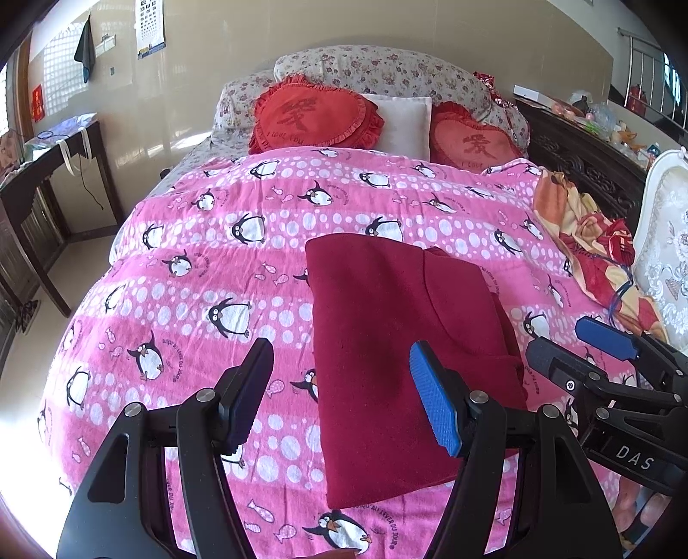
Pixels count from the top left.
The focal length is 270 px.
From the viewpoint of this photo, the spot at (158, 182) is 121.9 centimeters away.
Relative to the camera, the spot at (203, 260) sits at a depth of 32.2 centimeters.
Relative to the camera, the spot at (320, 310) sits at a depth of 22.4 centimeters.
